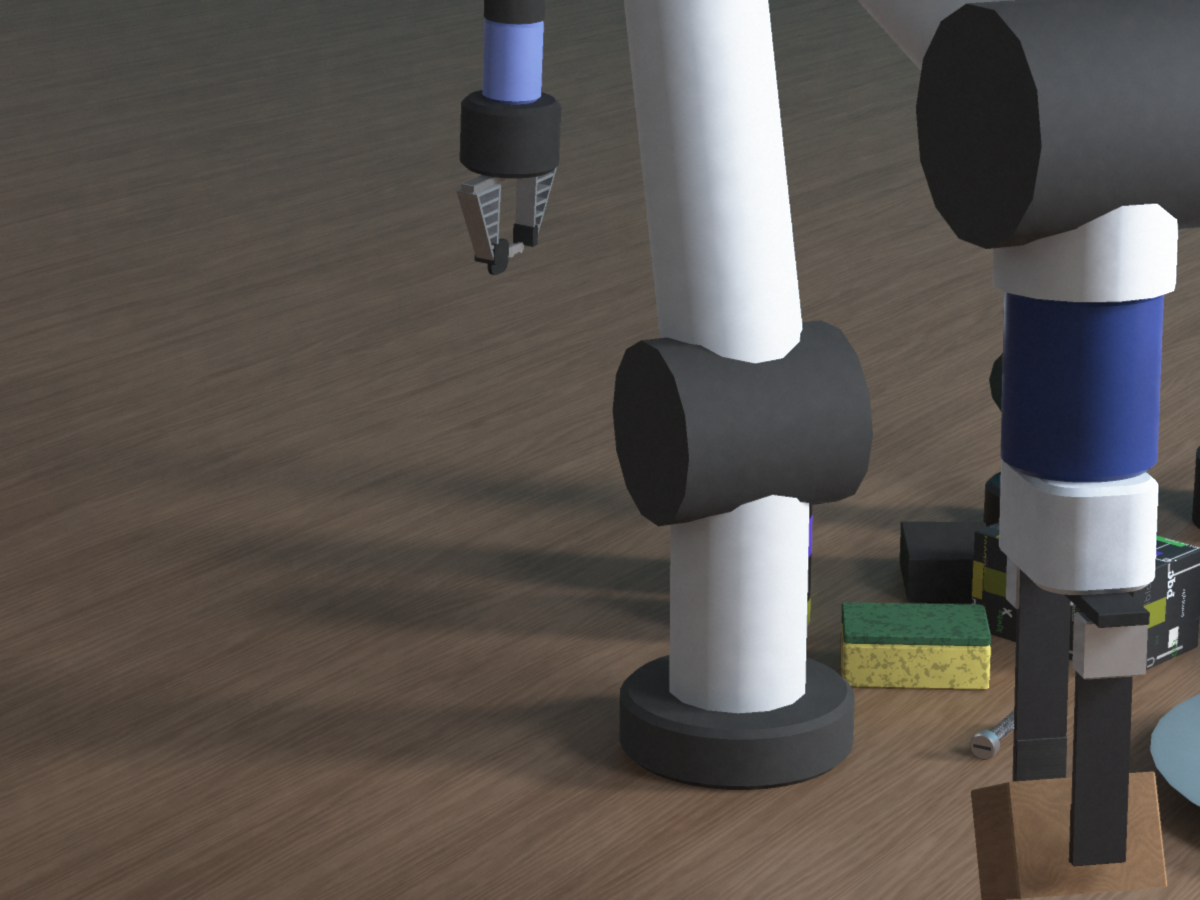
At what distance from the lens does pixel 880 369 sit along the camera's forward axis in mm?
2293

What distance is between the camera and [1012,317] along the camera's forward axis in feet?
3.78

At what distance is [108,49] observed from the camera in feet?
12.92

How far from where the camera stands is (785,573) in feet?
4.86

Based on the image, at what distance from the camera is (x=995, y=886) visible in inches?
47.96

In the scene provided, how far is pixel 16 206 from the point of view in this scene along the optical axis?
2.92 m

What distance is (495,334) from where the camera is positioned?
2.40 m

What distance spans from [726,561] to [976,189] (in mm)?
391

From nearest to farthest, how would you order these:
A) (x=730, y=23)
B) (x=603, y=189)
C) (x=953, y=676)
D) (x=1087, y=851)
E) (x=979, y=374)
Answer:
1. (x=1087, y=851)
2. (x=730, y=23)
3. (x=953, y=676)
4. (x=979, y=374)
5. (x=603, y=189)

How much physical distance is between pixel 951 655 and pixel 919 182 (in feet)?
4.88

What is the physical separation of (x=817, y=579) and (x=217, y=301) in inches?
35.32

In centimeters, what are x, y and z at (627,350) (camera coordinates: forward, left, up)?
(148.0, -1.5, 5.3)

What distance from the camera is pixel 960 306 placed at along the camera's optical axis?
249.7 centimetres

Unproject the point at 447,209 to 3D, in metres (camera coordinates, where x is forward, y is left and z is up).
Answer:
(2.899, 0.160, 0.253)

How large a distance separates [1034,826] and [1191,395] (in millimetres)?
1086

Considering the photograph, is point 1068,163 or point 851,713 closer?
point 1068,163

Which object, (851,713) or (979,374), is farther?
(979,374)

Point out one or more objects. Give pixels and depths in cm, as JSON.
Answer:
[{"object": "bolt", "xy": [991, 738], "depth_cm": 151.5}, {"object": "sponge", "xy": [915, 646], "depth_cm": 161.0}]
